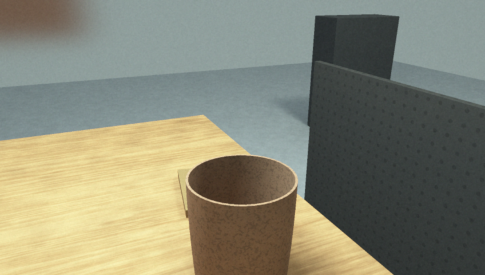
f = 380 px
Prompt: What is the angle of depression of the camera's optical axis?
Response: 21 deg

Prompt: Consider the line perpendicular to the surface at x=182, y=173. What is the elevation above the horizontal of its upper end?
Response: 89 deg

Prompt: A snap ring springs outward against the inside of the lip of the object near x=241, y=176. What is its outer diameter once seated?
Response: 4.6 inches

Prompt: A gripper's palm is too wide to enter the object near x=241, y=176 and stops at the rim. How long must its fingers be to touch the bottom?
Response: 4.5 inches

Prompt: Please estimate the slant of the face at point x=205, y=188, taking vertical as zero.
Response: 2 deg

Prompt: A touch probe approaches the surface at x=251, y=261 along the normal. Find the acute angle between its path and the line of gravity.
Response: 87 deg

